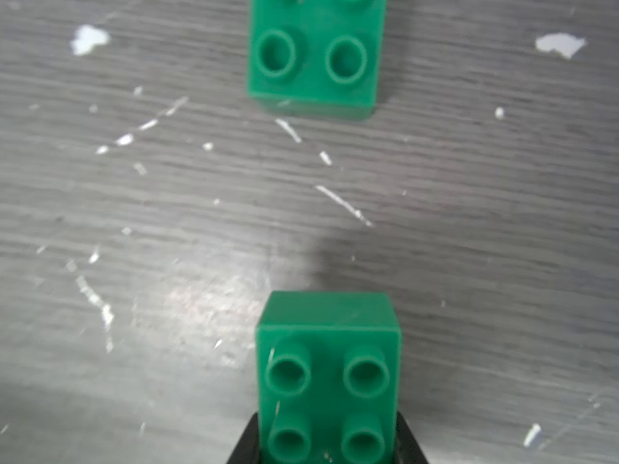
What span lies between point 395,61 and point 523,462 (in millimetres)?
126

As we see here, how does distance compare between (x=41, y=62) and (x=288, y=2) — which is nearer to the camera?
(x=288, y=2)

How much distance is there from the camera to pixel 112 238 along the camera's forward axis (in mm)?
111

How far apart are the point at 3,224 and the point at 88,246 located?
3.0 centimetres

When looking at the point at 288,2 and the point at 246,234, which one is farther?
the point at 246,234

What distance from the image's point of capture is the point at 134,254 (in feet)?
0.36

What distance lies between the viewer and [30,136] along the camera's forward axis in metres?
0.11

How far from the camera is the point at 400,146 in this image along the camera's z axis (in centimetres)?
9.4

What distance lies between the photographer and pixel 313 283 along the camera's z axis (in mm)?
104

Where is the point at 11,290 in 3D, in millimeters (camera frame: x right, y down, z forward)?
(-102, 19, 119)

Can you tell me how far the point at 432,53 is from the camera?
89mm

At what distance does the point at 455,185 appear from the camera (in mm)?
93

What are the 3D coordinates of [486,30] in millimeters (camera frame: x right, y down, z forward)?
(48, -51, 86)

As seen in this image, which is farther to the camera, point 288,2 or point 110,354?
point 110,354

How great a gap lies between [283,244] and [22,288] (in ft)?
0.30

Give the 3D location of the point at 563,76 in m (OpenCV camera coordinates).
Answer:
(0.069, -0.039, 0.085)

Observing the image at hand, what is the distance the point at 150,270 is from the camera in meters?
0.11

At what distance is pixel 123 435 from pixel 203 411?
33mm

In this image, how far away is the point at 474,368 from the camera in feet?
0.33

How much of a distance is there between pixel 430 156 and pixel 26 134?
12.5 cm

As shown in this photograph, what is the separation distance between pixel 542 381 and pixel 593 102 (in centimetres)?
7.9
